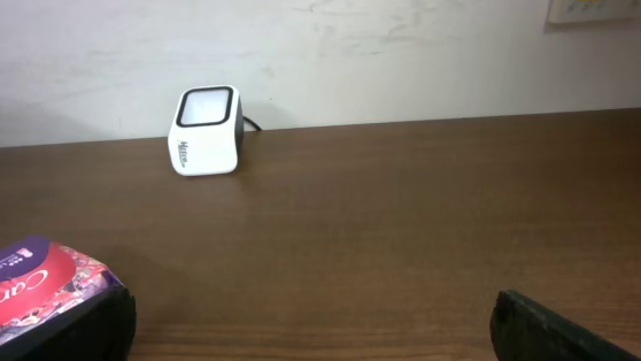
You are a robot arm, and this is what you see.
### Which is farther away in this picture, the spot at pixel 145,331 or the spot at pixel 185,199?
The spot at pixel 185,199 sits farther back.

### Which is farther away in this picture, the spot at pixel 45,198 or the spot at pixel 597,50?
The spot at pixel 597,50 sits farther back.

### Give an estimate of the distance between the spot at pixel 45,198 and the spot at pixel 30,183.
2.6 inches

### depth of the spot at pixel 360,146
Estimated at 21.9 inches.

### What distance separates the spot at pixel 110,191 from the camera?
It's about 19.2 inches away.

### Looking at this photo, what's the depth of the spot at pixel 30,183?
About 20.6 inches.

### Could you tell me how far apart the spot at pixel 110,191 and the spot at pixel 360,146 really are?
Roughly 13.8 inches.

